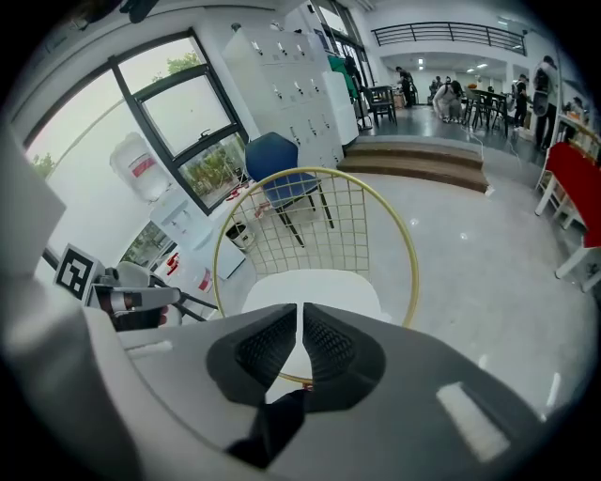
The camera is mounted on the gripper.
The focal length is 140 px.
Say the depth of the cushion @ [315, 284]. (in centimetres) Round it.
I'd say 41cm.
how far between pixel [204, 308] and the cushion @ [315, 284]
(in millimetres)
Looks like 1213mm.
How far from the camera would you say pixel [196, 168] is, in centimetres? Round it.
Looks like 126cm.
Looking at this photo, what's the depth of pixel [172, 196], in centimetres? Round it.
Approximately 72cm.
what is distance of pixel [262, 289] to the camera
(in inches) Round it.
18in, roughly.
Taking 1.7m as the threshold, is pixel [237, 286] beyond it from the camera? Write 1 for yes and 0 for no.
0
